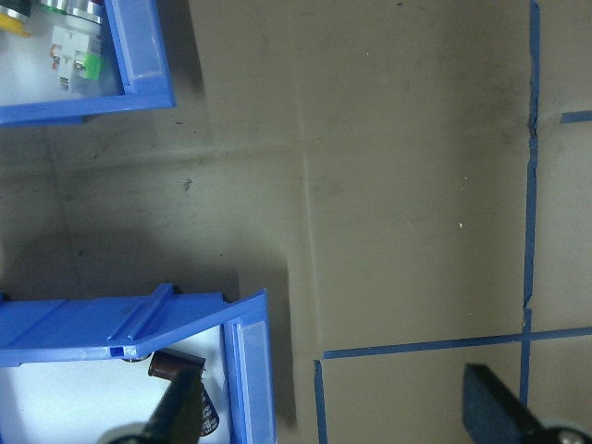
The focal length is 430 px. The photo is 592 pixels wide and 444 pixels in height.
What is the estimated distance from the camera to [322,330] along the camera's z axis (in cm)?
47.4

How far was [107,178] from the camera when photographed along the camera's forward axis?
1.410ft

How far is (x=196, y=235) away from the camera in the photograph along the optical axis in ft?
1.460

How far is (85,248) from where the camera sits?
0.448 metres

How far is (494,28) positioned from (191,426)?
0.421 metres

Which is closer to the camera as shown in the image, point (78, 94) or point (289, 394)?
point (78, 94)

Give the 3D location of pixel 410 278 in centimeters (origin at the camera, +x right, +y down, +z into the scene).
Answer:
(11.8, 6.2, 45.9)

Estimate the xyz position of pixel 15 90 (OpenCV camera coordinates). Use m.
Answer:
(-0.267, -0.123, 0.400)

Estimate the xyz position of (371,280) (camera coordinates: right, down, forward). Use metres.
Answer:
(0.077, 0.064, 0.459)

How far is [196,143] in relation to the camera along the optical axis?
42.2cm

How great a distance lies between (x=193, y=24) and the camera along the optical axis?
0.396m

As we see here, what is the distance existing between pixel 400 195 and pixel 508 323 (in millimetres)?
193

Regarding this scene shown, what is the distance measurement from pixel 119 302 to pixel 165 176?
0.140 meters

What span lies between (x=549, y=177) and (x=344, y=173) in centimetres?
20.9

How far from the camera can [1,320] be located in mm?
409

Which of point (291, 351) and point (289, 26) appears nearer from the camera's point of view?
point (289, 26)

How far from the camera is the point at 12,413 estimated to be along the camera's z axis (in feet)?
1.558

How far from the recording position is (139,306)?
0.412 metres

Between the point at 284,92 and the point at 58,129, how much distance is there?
22.4cm

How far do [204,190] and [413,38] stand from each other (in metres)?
0.248
